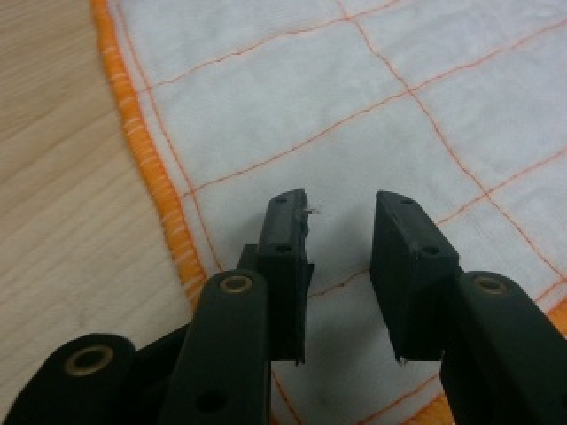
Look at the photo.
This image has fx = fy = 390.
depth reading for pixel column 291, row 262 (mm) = 73
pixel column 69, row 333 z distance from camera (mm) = 104
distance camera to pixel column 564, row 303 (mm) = 105
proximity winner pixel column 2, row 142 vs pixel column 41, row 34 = pixel column 2, row 142
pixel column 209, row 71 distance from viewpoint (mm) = 141
